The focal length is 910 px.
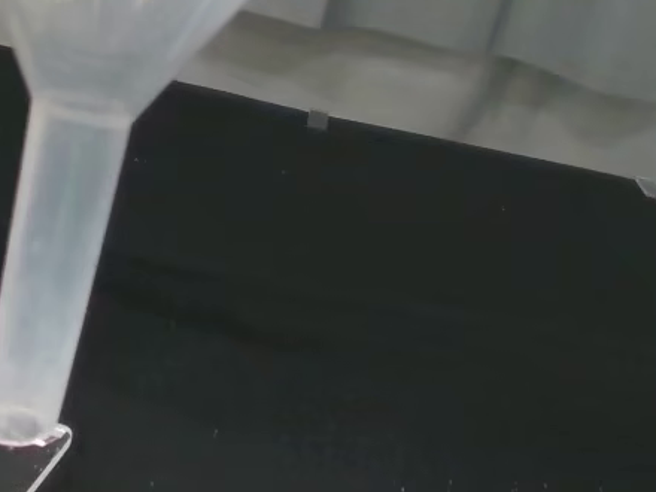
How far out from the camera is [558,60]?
1145mm

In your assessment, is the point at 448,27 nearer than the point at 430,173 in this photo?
No

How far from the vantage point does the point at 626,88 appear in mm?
1149

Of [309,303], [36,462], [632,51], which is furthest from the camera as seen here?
[632,51]

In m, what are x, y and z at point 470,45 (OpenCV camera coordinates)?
(0.174, -0.246, 1.138)

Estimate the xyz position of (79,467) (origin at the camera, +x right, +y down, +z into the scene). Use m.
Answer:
(-0.097, 0.087, 0.351)

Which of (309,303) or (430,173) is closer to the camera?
(309,303)

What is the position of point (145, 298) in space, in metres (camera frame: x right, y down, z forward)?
(-0.096, 0.028, 0.473)

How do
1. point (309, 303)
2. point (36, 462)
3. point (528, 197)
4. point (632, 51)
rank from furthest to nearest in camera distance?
point (632, 51), point (528, 197), point (309, 303), point (36, 462)

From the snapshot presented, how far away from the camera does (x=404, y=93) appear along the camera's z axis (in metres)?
1.174

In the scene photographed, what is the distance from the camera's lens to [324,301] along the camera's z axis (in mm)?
511

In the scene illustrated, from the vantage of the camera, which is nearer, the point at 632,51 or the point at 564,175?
the point at 564,175

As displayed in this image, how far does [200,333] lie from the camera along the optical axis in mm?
454

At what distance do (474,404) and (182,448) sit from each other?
0.152 metres

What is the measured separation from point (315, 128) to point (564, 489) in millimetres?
439

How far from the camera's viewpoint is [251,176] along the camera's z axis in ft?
2.141

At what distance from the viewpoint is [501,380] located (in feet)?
1.558

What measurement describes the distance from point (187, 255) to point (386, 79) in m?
0.695

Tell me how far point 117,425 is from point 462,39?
0.865 meters

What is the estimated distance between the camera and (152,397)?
0.399m

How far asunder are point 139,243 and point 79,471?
0.199 m

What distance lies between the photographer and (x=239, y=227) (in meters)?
0.574

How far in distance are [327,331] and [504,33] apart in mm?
758
